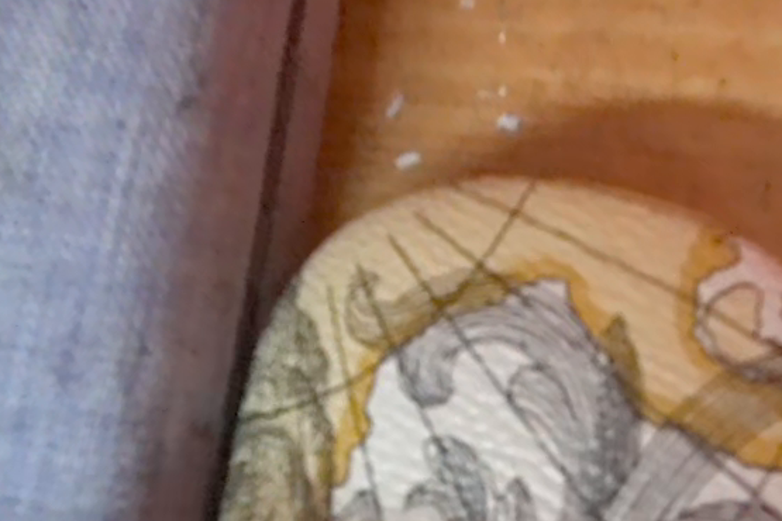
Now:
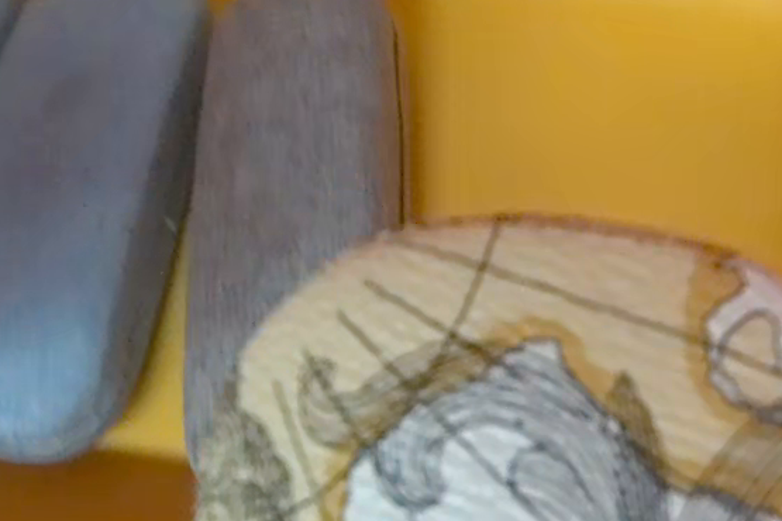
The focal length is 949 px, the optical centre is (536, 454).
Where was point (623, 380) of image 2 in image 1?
moved
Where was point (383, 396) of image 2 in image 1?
moved
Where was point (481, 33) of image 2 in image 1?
out of view
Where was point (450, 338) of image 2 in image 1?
moved
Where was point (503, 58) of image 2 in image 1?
out of view
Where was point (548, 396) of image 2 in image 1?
moved
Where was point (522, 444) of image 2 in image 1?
moved
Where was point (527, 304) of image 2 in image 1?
moved
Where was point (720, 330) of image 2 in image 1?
moved
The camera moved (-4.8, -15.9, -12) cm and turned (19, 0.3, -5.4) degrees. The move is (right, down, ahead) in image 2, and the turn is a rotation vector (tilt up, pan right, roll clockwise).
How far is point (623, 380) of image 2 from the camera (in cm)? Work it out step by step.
Match in image 1: it moved, so can't triangulate
Depth: about 7.2 cm
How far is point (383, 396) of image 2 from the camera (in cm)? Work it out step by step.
Match in image 1: it moved, so can't triangulate
Depth: about 7.2 cm
